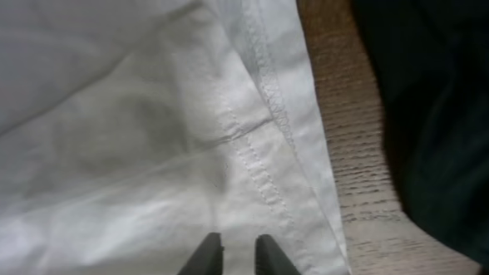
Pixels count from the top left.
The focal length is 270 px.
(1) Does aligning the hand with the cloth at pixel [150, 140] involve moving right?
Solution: No.
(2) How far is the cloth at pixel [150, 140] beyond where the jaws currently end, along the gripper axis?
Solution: About 0.036 metres along the axis.
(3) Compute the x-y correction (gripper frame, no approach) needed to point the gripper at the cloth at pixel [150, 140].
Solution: Move 0.038 metres to the left and 0.026 metres up.
